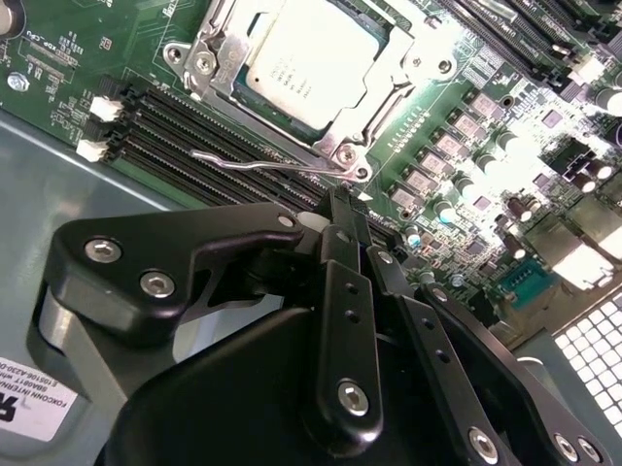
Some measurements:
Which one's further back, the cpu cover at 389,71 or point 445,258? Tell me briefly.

Looks like point 445,258.

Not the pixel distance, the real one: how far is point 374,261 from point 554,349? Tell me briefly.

Looks like 12.1 centimetres.

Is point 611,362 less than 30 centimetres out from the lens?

yes

